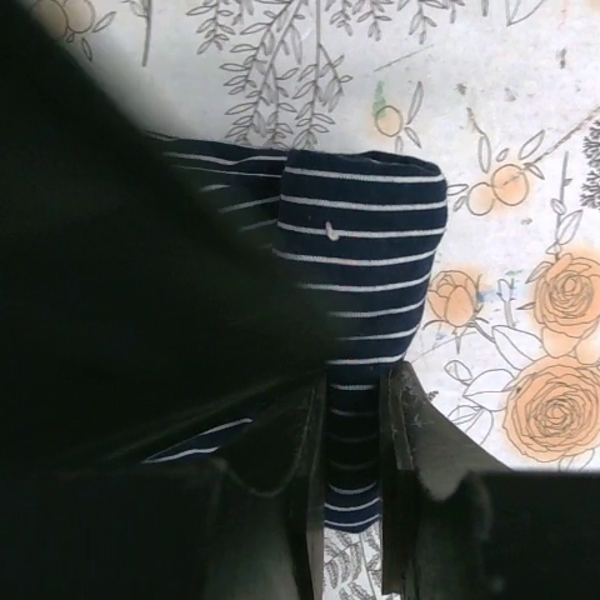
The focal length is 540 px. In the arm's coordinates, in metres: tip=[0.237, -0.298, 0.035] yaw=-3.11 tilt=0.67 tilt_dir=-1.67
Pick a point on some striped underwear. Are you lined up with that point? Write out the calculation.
Striped underwear: at (363, 238)
Spot straight below the gripper: (355, 349)
Offset right in the picture ≈ -0.001 m
Offset up in the picture ≈ 0.038 m
Picture right, in the arm's axes = (cos(yaw), sin(yaw)) = (cos(-3.11), sin(-3.11)) = (-1.000, -0.032)
Picture up, in the arm's axes = (-sin(yaw), cos(yaw)) = (0.032, -1.000)
Move = offset right · picture right + offset up · picture up = -0.001 · (-1.000, -0.032) + 0.038 · (0.032, -1.000) = (0.002, -0.038) m
New position = tip + move = (0.237, -0.298) + (0.002, -0.038) = (0.239, -0.336) m
Distance to move = √(0.002² + (-0.038)²) = 0.038 m
Lined up (within 0.02 m)? 0.038 ≥ 0.02, so no
